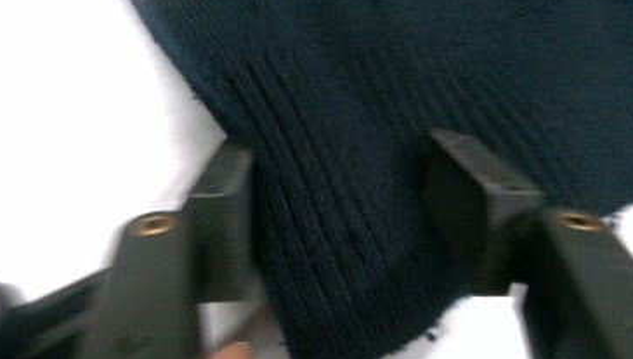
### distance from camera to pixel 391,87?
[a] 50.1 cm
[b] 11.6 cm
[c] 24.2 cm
[b] 11.6 cm

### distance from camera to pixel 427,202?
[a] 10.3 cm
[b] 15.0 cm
[a] 10.3 cm

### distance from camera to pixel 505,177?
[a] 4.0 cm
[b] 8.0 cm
[b] 8.0 cm

